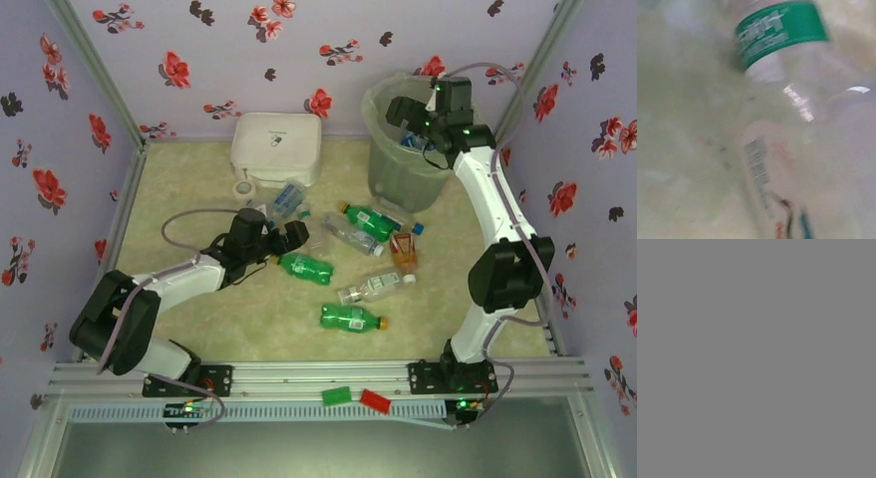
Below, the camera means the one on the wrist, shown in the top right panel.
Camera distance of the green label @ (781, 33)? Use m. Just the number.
0.167
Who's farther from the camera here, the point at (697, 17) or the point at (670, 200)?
point at (697, 17)
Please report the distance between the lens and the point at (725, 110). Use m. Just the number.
0.190
